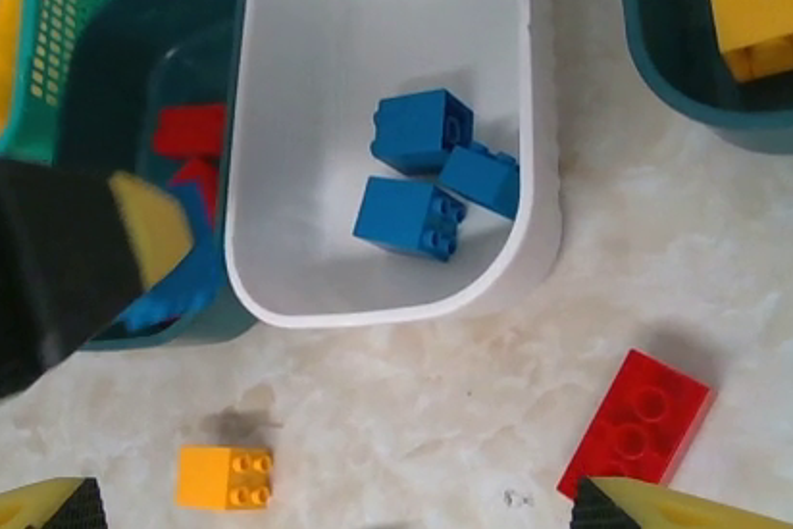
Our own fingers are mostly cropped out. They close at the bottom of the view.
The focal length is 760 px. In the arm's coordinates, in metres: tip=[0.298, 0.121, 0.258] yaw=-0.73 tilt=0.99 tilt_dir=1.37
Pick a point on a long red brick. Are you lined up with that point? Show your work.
Long red brick: pixel (636, 426)
Going straight down, the gripper lands at: (739, 509)
Offset right in the picture ≈ -0.027 m
Offset up in the picture ≈ 0.031 m
Picture right, in the arm's axes = (cos(yaw), sin(yaw)) = (cos(-0.73), sin(-0.73)) = (0.745, -0.667)
Picture up, in the arm's axes = (-sin(yaw), cos(yaw)) = (0.667, 0.745)
Move = offset right · picture right + offset up · picture up = -0.027 · (0.745, -0.667) + 0.031 · (0.667, 0.745) = (0.001, 0.041) m
New position = tip + move = (0.298, 0.121) + (0.001, 0.041) = (0.299, 0.162) m
Length of the move = √(0.001² + 0.041²) = 0.041 m
Lined up (within 0.02 m)? 0.041 ≥ 0.02, so no
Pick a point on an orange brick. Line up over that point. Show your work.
Orange brick: pixel (224, 478)
Going straight down, the gripper lands at: (739, 509)
Offset right in the picture ≈ -0.232 m
Offset up in the picture ≈ 0.016 m
Picture right, in the arm's axes = (cos(yaw), sin(yaw)) = (cos(-0.73), sin(-0.73)) = (0.745, -0.667)
Picture up, in the arm's axes = (-sin(yaw), cos(yaw)) = (0.667, 0.745)
Move = offset right · picture right + offset up · picture up = -0.232 · (0.745, -0.667) + 0.016 · (0.667, 0.745) = (-0.162, 0.167) m
New position = tip + move = (0.298, 0.121) + (-0.162, 0.167) = (0.136, 0.288) m
Length of the move = √((-0.162)² + 0.167²) = 0.233 m
Lined up to begin with (within 0.02 m)? 0.233 ≥ 0.02, so no
